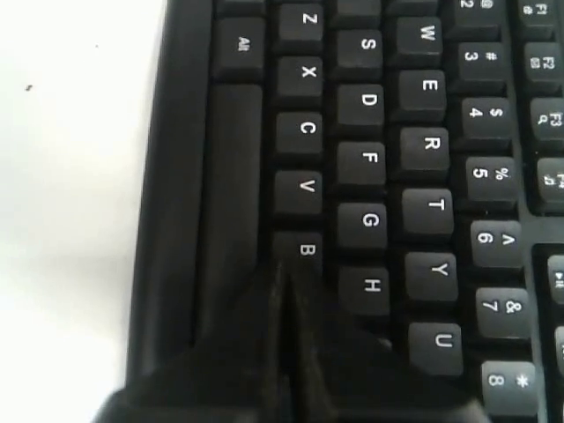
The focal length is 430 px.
<question>The point at column 399, row 268 is it farther from camera than the point at column 38, row 76?</question>
<answer>No</answer>
<question>I'd like the distance from the camera to the point at column 149, row 95. Round it.</question>
<answer>15 centimetres</answer>
<question>Camera distance of the point at column 65, row 107? Round it.</question>
<answer>15 centimetres</answer>
<question>How far away from the viewer does the point at column 285, row 71 sit? Round it.</question>
<answer>14 centimetres</answer>
<question>I need the actual distance from the point at column 399, row 268 to the point at column 285, row 71, not the on-screen one. Round it.</question>
<answer>7 centimetres</answer>
